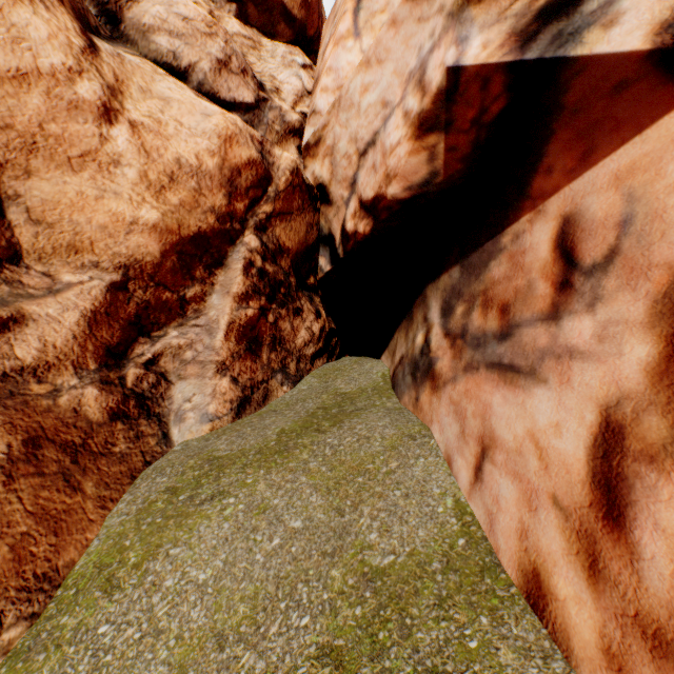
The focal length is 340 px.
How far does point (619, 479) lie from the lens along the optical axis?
7.55 ft

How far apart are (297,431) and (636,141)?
210 inches

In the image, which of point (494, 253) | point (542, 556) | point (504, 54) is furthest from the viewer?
point (494, 253)

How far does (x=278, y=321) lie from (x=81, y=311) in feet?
11.3

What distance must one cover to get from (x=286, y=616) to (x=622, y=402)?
11.3ft

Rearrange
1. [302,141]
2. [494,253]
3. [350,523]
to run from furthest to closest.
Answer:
[302,141] → [494,253] → [350,523]

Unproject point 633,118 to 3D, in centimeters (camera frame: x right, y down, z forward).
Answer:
(230, -169, 261)

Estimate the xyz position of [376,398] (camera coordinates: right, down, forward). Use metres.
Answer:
(0.82, 1.28, 7.02)

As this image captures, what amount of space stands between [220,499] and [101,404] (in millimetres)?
2472

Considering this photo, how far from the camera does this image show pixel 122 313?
17.9 ft

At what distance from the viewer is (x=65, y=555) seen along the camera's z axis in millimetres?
3939

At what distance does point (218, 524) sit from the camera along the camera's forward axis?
4.06 metres

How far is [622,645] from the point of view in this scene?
7.00ft

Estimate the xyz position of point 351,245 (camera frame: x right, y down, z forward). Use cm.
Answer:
(27, -171, 632)

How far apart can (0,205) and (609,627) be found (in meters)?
7.52

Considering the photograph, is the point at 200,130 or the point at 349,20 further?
the point at 349,20

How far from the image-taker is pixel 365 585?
11.0 ft

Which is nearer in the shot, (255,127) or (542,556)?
(542,556)

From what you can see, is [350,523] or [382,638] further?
[350,523]

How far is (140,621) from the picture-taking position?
334 cm

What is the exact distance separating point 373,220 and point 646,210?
3530 millimetres

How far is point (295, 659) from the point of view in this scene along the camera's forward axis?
9.57ft

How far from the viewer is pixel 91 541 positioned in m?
4.24
